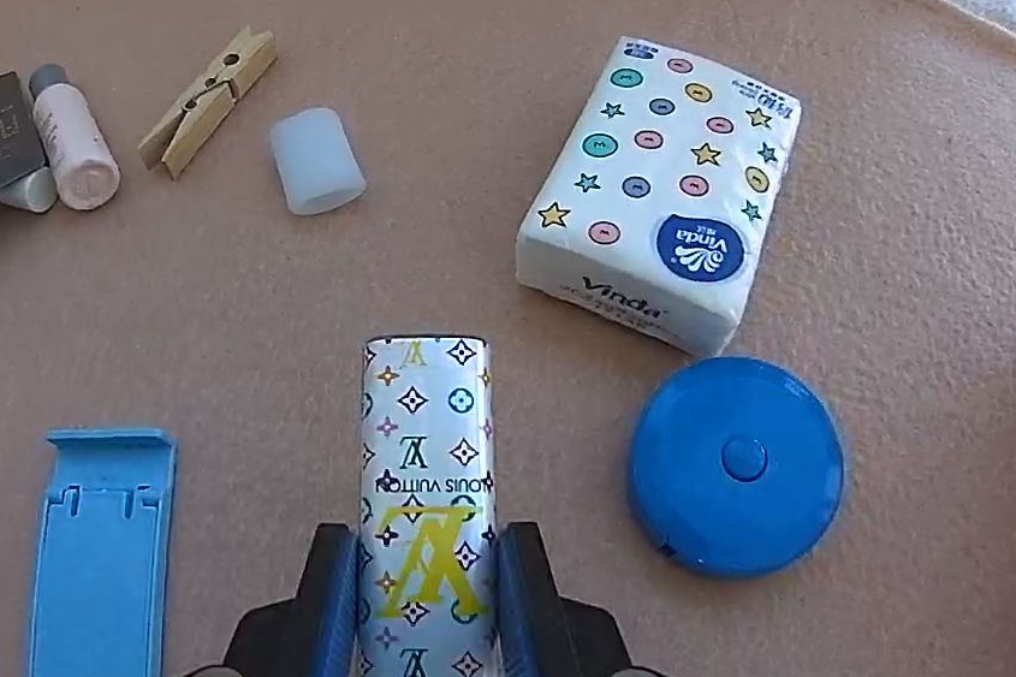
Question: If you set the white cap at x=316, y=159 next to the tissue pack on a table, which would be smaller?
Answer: white cap

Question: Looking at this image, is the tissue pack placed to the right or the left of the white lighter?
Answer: right

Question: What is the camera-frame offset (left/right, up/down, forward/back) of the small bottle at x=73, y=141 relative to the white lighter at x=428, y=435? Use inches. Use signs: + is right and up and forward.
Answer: [-4.3, +3.1, +3.3]

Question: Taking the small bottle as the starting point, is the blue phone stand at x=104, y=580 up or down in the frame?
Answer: down

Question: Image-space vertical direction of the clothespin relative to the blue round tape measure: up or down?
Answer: up

